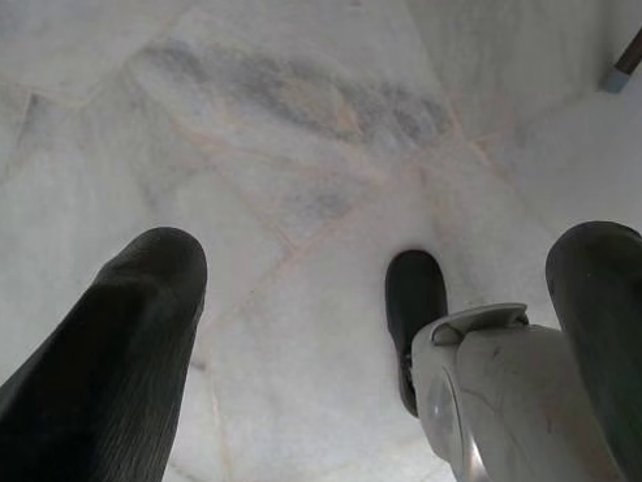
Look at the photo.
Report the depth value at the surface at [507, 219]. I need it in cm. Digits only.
59.2
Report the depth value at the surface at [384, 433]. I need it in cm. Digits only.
61.1
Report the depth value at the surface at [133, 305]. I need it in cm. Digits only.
7.5
